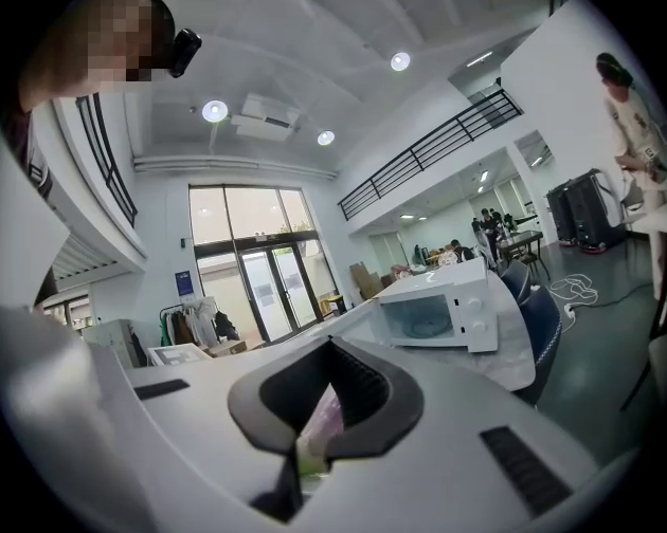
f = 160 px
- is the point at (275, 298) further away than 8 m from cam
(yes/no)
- no
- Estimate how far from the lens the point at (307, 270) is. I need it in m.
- Depth: 4.586 m.
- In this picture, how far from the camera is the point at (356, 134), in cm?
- Maybe 429.5 cm.
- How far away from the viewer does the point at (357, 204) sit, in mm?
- Roughly 5203 mm from the viewpoint.
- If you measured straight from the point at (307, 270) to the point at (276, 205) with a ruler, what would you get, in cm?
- Best guess: 216.0 cm.
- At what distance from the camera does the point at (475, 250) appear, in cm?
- Its depth is about 181.1 cm.
